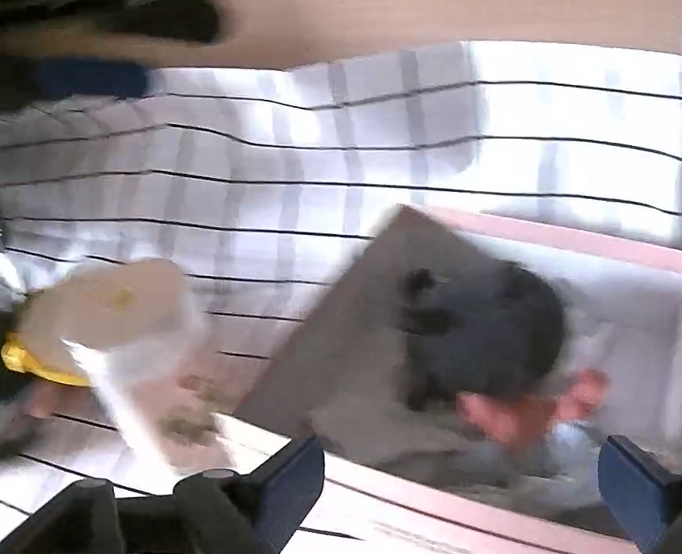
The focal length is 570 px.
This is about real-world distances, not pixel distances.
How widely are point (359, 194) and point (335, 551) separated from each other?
0.250 m

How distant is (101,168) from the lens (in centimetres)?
44.3

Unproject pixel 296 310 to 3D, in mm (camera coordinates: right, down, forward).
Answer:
(-28, 21, 366)

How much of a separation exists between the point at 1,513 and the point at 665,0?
1.544ft

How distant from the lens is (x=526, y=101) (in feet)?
1.113

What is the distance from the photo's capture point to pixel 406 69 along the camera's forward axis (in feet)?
1.171

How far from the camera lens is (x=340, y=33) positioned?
0.372 meters

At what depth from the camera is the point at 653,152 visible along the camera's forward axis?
30.1 centimetres

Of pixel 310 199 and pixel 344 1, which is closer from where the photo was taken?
pixel 344 1

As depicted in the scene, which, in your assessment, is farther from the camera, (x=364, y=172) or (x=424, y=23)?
(x=364, y=172)

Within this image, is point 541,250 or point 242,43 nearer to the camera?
point 541,250

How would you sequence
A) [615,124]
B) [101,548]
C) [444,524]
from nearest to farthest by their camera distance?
[101,548] < [444,524] < [615,124]

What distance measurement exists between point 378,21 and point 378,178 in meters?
0.109

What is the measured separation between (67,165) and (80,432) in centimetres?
25.6

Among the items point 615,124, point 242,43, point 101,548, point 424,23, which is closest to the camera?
point 101,548

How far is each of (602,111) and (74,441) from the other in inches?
14.18

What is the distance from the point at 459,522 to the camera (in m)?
0.177

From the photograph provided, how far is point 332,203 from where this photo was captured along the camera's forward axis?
1.338ft

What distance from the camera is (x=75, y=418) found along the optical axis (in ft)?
1.025

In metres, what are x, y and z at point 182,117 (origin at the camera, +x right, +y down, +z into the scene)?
(-0.123, -0.121, 0.422)

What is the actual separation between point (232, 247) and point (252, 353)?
10.6cm

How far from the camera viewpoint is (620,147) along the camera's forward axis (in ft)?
1.027

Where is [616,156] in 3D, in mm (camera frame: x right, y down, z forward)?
(162, -75, 317)
